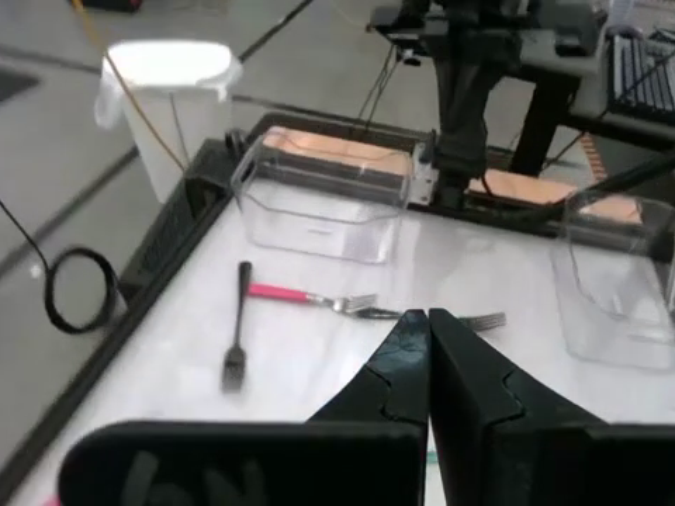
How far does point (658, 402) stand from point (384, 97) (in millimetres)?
2669

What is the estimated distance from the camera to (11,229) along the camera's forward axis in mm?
1964

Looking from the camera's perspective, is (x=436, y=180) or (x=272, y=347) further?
(x=436, y=180)

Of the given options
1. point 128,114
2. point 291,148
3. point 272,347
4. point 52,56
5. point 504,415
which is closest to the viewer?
point 504,415

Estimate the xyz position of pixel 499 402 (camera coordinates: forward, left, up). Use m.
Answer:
(0.061, -0.023, -0.021)

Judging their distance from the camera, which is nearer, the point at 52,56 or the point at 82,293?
the point at 82,293

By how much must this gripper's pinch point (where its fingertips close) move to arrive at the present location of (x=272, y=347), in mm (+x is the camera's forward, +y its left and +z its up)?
(484, 102, -101)

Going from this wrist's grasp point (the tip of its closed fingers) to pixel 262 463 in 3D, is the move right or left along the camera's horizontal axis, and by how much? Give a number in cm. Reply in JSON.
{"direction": "left", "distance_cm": 2.6}

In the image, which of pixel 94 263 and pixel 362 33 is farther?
pixel 362 33

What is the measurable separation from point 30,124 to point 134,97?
48.24 inches

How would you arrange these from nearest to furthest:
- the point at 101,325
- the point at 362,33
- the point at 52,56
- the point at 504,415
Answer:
the point at 504,415, the point at 101,325, the point at 52,56, the point at 362,33

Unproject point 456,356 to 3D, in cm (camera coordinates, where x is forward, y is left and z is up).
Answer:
(7.7, -2.1, -1.8)

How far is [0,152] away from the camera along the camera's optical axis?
2.325 m

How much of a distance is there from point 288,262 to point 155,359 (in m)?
0.226

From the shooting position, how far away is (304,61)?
3202 millimetres

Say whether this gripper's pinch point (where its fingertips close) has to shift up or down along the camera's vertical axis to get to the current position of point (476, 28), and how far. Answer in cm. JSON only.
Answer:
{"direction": "up", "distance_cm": 19.6}

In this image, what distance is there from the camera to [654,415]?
52.3 centimetres

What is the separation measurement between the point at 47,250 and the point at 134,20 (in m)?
2.422

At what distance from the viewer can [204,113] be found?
1.744 metres

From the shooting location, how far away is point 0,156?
2.306 metres

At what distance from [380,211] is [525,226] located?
0.250 metres

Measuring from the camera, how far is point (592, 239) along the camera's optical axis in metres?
0.728

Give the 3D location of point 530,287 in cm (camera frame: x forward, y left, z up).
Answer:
(67.0, -29.5, -5.3)

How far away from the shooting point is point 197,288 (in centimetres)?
65.8

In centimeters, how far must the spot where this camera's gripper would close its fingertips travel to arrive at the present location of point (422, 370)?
3.5

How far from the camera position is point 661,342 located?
55.2 cm

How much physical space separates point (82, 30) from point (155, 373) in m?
3.662
